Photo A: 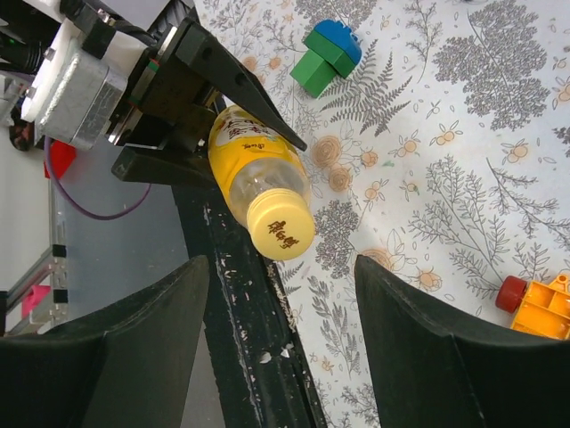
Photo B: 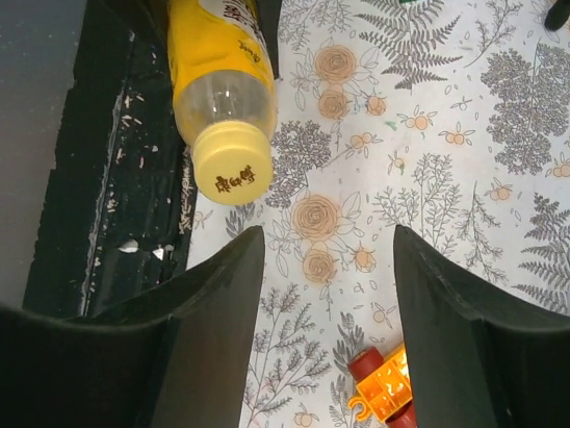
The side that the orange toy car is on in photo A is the right.
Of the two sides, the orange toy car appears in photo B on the right.
